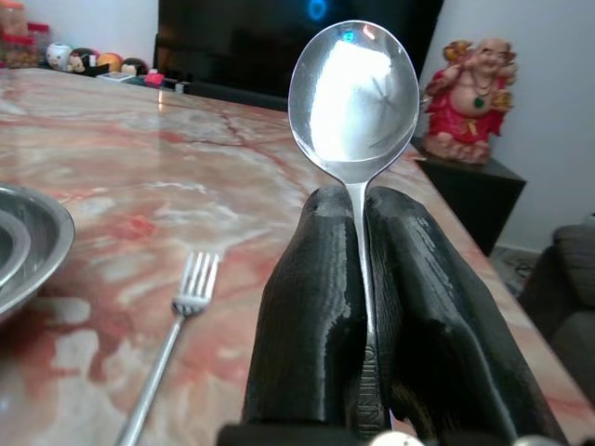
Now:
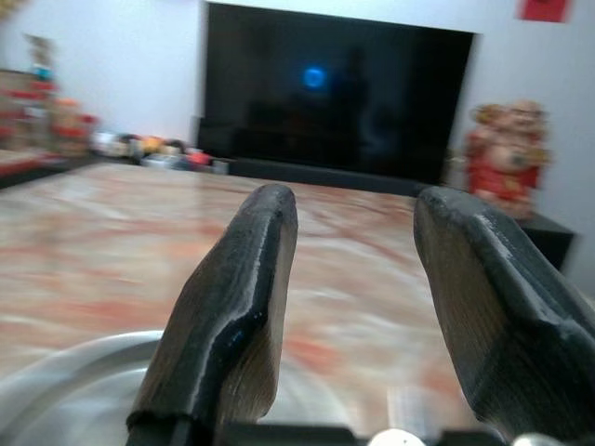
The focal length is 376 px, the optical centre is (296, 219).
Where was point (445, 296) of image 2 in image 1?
on the gripper
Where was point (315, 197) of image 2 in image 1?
[246, 115]
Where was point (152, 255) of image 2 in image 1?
[31, 146]
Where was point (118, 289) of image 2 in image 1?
out of view
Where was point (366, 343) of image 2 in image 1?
[199, 225]
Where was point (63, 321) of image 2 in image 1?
out of view
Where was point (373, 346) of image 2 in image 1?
[203, 227]
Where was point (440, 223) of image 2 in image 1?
on the gripper
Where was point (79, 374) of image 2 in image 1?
out of view
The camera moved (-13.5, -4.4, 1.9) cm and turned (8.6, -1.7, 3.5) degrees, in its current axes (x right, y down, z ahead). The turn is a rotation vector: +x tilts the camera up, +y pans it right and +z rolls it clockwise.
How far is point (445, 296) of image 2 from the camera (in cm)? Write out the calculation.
In image 1: it moves with the camera, so can't triangulate
Estimated depth ~ 8.1 cm
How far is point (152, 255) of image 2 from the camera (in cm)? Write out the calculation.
In image 1: (31, 146)
Lens distortion: small
Corrected for the turn = (31, 146) rotated by (-8.6, 1.7, -3.5) degrees = (49, 219)
Parallax in x = 49 - 152 = -103 px
Pixels from centre = 49 - 296 = -247 px
Depth = (focal length * move right - pixels from centre * move ahead) / parallax = (376 * (-13.5) - (-247) * 1.9) / (-103) = (-5076 - (-469.3)) / (-103) = -4606.7 / (-103) = 44.7 cm
